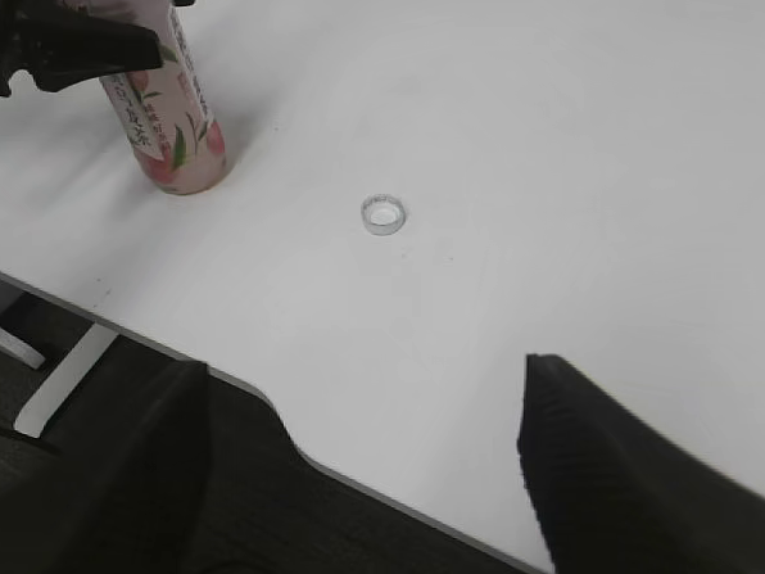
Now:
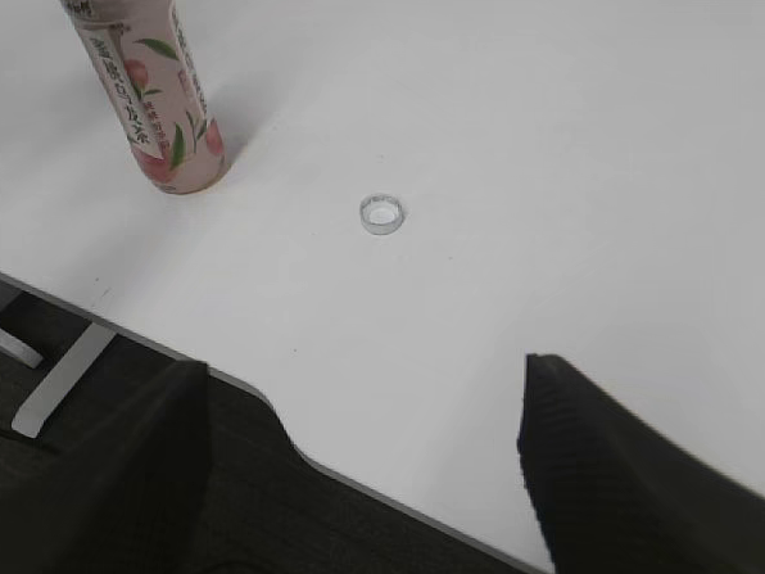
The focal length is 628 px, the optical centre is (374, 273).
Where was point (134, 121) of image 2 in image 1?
[134, 123]
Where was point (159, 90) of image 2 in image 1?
[159, 93]
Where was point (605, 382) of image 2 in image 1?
[604, 382]
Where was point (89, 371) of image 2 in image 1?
[90, 371]
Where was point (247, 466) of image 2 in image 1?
[248, 466]
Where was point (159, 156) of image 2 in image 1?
[160, 157]
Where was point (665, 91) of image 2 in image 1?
[665, 92]
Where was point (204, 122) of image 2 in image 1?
[205, 124]
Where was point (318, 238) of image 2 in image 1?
[319, 239]
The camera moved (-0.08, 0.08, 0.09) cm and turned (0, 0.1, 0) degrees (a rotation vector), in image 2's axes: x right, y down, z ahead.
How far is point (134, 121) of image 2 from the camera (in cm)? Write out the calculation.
In image 1: (134, 123)
Lens distortion: small
Corrected for the turn = (134, 123) rotated by (0, -0.1, 0) degrees = (133, 123)
Shift in y = 123 - 121 = 2 px, too small to triangulate
Depth ≈ 40.5 cm
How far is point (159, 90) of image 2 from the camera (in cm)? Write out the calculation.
In image 1: (159, 93)
Lens distortion: small
Corrected for the turn = (159, 93) rotated by (0, -0.1, 0) degrees = (158, 93)
Shift in y = 93 - 90 = 3 px, too small to triangulate
Depth ≈ 38.5 cm
